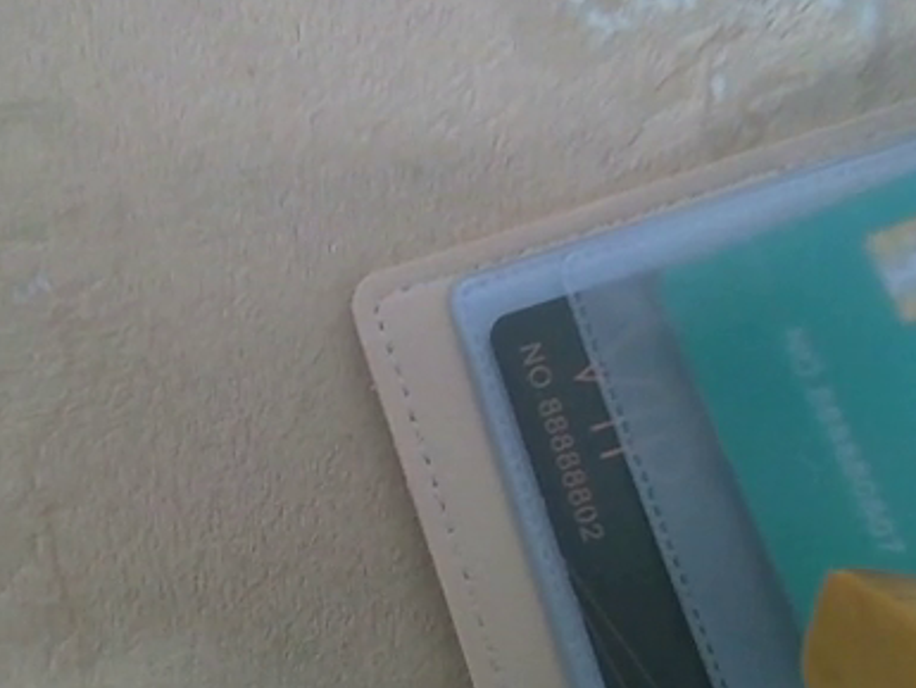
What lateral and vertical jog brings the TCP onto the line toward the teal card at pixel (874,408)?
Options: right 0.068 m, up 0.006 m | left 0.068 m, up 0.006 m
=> right 0.068 m, up 0.006 m
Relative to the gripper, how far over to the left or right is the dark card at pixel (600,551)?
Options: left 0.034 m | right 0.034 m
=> right 0.034 m
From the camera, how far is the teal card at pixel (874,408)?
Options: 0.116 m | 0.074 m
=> 0.116 m
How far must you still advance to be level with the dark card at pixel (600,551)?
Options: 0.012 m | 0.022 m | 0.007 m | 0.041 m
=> 0.022 m
